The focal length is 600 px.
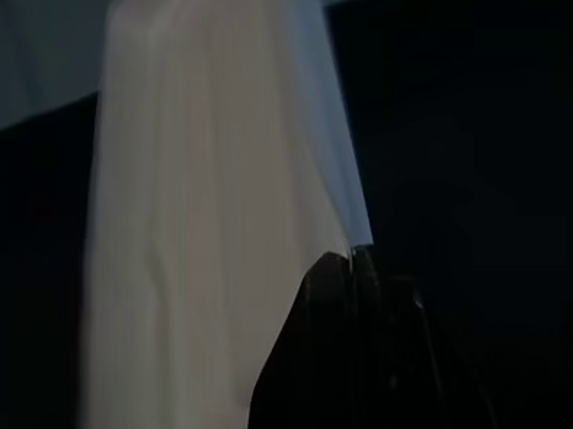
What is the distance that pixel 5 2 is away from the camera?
0.705m

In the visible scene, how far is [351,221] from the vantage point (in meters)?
0.120

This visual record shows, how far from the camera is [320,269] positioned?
97 millimetres

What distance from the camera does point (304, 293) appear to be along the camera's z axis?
90 mm

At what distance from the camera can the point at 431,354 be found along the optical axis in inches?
2.99

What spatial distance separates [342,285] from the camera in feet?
0.297
